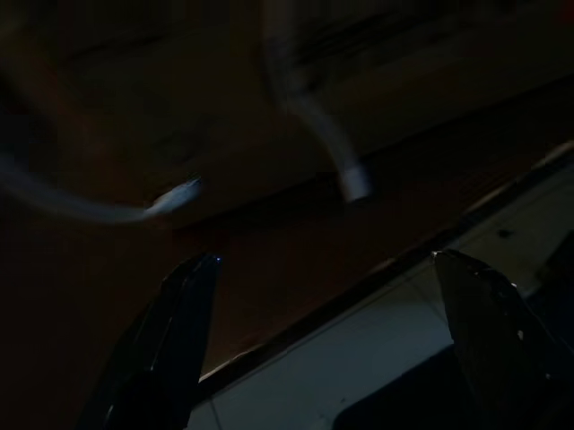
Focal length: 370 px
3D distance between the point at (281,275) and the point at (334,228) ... 0.05 m.
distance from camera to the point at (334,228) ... 0.23 m.
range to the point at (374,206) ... 0.24 m.
